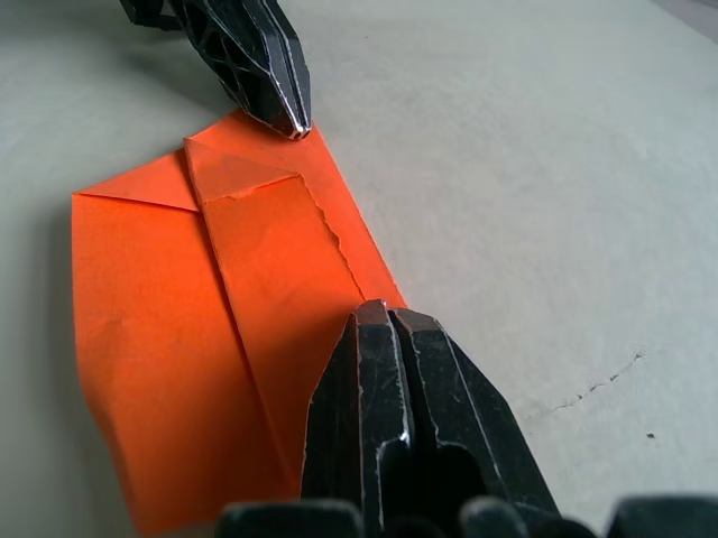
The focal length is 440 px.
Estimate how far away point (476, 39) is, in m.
0.20
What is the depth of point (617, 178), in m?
0.15
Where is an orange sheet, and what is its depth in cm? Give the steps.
Location: (226, 258)
Edges: (80, 376), (382, 260)
Apparent size = sqrt((382 - 80)^2 + (376 - 260)^2) = 324 px
Physical size ≈ 7.4 cm
Depth = focal length * physical size / apparent size = 440 * 7.4 / 324 = 10.0 cm
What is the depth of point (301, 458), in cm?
8.4
